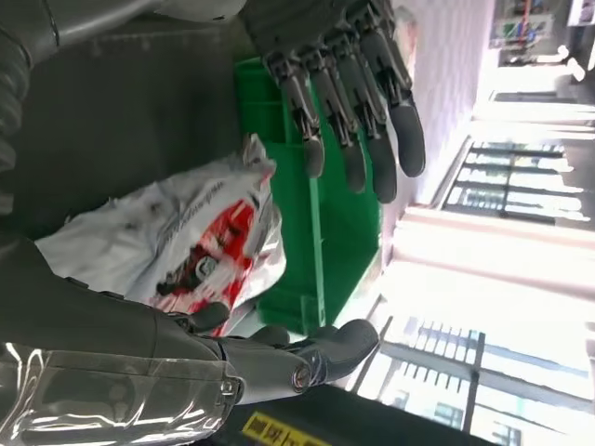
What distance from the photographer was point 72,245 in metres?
0.291

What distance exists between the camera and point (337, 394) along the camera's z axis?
0.355 meters

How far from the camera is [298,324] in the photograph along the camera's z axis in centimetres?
61.3

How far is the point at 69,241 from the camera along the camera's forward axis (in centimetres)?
29.3

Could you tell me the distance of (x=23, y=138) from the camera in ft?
0.868

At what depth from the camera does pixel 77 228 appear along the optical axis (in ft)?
0.994

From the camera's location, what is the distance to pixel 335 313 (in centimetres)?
67.0

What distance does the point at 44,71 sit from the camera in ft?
0.877
